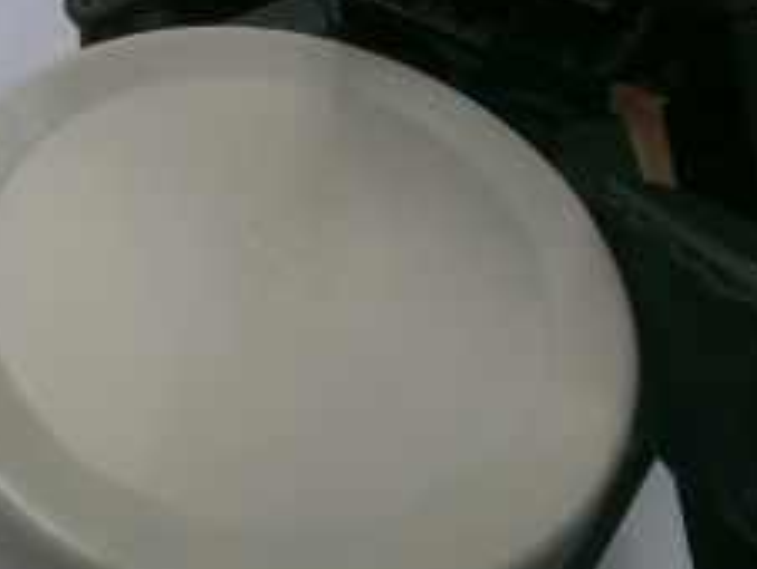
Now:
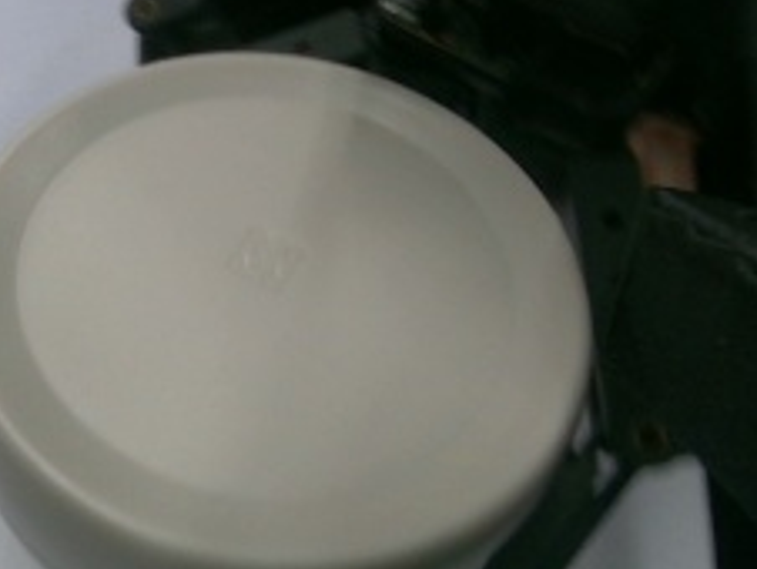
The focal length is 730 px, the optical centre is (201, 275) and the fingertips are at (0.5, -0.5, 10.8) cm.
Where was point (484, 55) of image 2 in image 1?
[458, 22]
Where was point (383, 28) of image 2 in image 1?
[347, 3]
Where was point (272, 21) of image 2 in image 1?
[221, 9]
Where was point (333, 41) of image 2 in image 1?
[297, 20]
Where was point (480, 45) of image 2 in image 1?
[454, 12]
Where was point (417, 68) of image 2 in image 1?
[387, 45]
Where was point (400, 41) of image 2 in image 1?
[367, 16]
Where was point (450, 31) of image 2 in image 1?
[420, 0]
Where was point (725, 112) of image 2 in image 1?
[701, 70]
